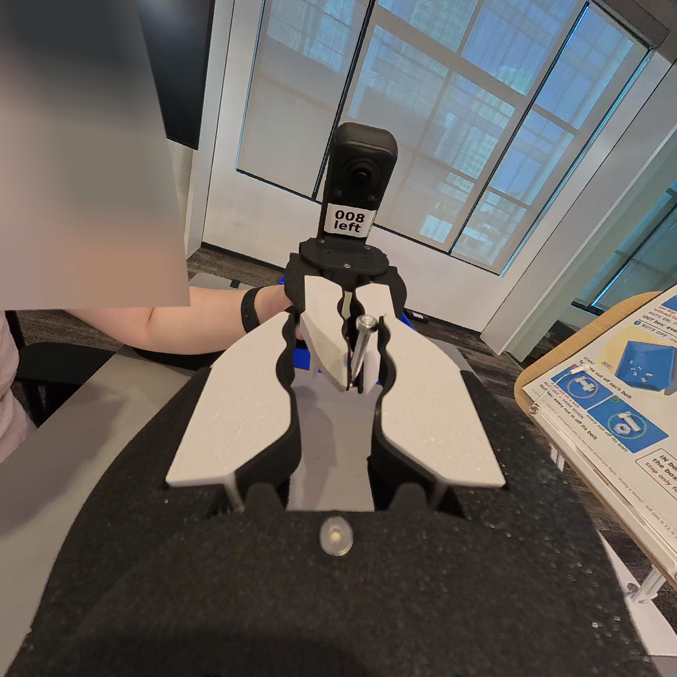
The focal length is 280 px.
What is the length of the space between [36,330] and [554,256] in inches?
158.24

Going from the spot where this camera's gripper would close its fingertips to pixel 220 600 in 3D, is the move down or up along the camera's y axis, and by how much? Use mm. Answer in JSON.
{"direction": "down", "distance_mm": 48}

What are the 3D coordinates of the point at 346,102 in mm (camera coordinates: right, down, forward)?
(63, -1946, 2345)

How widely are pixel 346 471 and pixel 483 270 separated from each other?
3357 millimetres

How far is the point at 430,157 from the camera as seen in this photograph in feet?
8.582

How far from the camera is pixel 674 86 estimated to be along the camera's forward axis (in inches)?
90.17

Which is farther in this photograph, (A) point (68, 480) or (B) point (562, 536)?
(A) point (68, 480)

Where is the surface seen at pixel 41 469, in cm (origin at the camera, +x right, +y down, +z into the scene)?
(-27.3, 12.1, 26.2)

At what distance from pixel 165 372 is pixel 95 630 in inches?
16.59

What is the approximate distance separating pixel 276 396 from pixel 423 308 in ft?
11.273

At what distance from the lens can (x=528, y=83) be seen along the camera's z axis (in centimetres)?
239.0

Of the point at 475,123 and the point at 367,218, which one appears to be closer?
the point at 367,218

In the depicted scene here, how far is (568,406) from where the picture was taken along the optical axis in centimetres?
37.8

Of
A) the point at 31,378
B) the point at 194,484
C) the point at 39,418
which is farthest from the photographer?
the point at 39,418

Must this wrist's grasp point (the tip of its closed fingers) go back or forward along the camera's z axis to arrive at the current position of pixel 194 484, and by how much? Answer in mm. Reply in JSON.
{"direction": "back", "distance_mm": 83}

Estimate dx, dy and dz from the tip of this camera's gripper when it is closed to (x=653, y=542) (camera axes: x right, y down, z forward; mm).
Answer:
(287, 194, 115)

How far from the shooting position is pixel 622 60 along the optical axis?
2367 millimetres

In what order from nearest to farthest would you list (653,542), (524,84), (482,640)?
(482,640) < (653,542) < (524,84)

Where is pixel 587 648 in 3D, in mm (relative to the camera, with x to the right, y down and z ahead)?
(33, 42, 38)

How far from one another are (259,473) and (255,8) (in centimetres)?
305.6

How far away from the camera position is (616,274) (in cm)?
342.6

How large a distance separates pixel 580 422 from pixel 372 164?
0.398 metres

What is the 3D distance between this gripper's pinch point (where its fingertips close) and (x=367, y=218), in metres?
0.127

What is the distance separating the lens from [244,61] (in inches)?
82.63

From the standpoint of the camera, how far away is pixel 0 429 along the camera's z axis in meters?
0.295

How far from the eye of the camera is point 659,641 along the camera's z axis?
32.7cm

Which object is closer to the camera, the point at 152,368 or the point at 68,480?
the point at 68,480
